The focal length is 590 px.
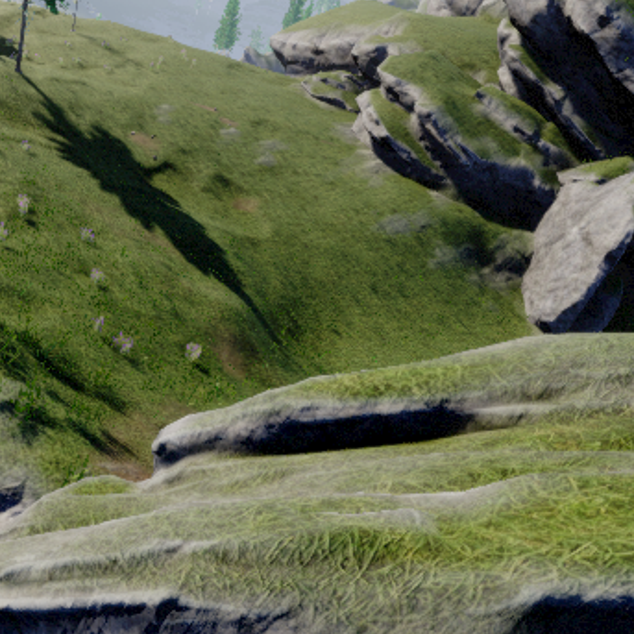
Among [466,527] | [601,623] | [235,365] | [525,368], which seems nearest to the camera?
[601,623]

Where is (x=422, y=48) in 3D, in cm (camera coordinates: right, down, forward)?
(822, -2178, 4838)

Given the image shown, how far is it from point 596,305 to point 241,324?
20.1 m

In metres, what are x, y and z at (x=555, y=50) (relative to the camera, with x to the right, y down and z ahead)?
(14.90, -17.20, 39.81)

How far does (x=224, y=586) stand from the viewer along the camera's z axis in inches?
150

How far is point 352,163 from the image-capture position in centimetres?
4018

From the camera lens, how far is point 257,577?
12.4 ft

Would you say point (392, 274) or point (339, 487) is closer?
point (339, 487)

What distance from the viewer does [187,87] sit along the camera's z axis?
42.3 m

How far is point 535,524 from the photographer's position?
3.67m

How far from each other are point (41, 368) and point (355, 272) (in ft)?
74.3

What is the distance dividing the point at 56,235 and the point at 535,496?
2164 cm

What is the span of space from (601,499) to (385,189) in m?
35.9

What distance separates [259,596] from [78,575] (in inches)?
61.4

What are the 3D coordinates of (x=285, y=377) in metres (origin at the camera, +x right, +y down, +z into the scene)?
(-1.43, 2.40, 24.27)

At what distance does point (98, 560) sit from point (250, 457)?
6.07 feet

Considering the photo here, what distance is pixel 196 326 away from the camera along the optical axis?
22404 millimetres

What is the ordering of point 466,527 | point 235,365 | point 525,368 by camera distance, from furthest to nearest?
point 235,365, point 525,368, point 466,527

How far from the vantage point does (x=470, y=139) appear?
128 feet

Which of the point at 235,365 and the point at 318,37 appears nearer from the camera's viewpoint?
the point at 235,365

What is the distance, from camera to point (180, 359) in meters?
19.9

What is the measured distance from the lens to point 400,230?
36310mm

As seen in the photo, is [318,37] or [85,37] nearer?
[85,37]
